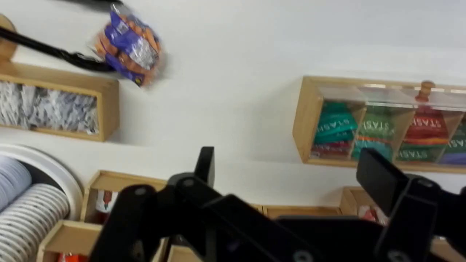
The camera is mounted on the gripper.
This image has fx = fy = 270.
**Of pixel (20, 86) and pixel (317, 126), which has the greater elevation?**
Of pixel (20, 86) and pixel (317, 126), pixel (317, 126) is higher.

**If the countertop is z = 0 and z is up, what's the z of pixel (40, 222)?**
Relative to the countertop, the height of pixel (40, 222) is 99 mm.

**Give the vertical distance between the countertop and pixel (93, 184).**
Relative to the countertop, the height of pixel (93, 184) is 38 mm.

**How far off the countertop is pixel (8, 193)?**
Relative to the countertop, the height of pixel (8, 193) is 79 mm.

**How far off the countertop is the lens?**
The camera is 461 mm above the countertop.

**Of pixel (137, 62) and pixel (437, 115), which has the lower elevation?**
The one that's lower is pixel (137, 62).

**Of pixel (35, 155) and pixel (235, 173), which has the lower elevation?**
Of pixel (35, 155) and pixel (235, 173), pixel (235, 173) is lower.

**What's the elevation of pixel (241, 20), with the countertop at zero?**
Pixel (241, 20) is 0 mm above the countertop.

